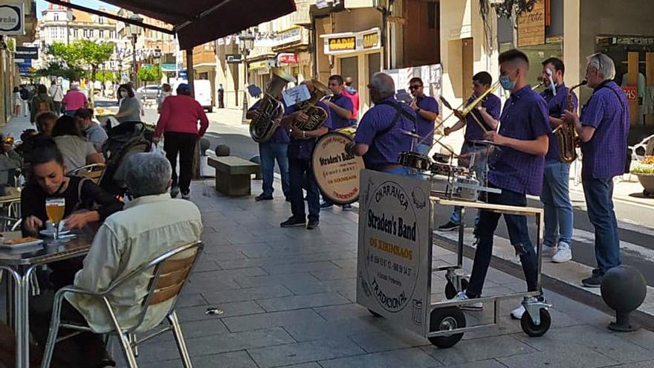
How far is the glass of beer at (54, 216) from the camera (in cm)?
426.2
